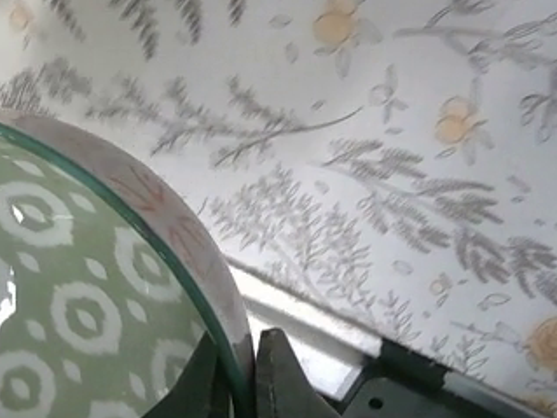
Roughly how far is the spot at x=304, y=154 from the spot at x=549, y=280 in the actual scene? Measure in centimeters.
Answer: 11.0
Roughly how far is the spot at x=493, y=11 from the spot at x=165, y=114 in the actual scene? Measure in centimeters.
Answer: 12.9
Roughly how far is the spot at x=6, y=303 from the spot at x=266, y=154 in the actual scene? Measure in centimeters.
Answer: 12.4
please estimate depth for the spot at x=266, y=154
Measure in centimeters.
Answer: 27.4
